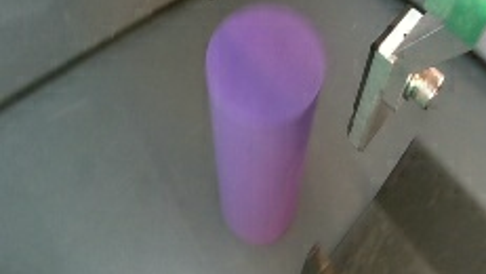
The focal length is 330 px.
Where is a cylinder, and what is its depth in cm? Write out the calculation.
Pixel: (264, 64)
Edges: (213, 124), (310, 124)
Size in the image = 310 − 213 = 97 px
Actual size ≈ 4.1 cm
Distance = focal length × actual size / size in the image = 330 × 4.1 / 97 = 13.9 cm
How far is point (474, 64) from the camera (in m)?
0.28
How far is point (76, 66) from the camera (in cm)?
26.3
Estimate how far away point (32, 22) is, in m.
0.24
